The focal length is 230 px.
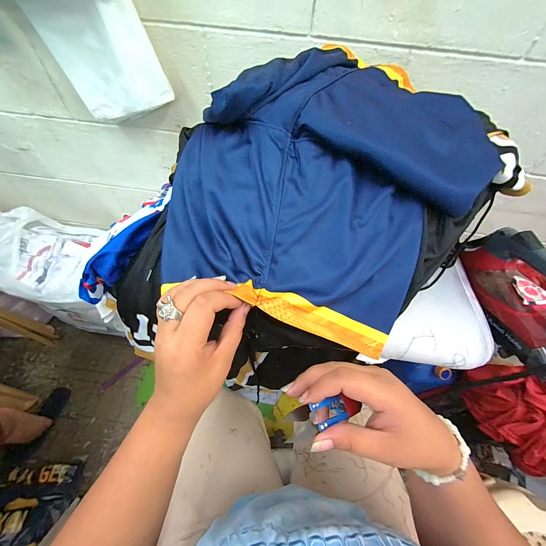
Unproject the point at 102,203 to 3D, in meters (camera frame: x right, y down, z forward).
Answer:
(-0.618, -0.251, 0.847)

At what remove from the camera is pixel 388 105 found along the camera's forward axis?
0.269 meters

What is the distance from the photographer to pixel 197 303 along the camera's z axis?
7.65 inches

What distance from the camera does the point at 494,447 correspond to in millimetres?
836

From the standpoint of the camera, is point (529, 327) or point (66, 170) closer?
point (529, 327)

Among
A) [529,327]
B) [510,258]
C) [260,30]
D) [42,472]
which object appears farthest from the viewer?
[42,472]

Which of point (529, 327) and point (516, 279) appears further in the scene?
point (516, 279)

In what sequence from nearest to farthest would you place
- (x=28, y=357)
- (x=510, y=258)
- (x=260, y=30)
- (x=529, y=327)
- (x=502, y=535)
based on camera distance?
(x=502, y=535), (x=529, y=327), (x=510, y=258), (x=260, y=30), (x=28, y=357)

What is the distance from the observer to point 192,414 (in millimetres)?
208

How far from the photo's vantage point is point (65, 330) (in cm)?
105.9

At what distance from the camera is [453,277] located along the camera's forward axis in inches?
16.94

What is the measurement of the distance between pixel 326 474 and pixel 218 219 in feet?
1.528

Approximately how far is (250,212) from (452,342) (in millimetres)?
375

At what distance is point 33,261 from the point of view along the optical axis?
82.0 centimetres

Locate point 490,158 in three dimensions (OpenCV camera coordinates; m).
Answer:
(0.240, -0.127, 0.258)

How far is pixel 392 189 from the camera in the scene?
0.262 meters

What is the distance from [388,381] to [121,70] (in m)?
0.710

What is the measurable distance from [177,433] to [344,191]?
0.941 ft

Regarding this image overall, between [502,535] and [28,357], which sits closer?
[502,535]

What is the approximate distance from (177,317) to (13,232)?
1.027 metres

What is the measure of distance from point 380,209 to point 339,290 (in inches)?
4.04

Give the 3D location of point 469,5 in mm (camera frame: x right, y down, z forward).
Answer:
(336, -458, 401)

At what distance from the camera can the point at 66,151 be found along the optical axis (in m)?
0.713
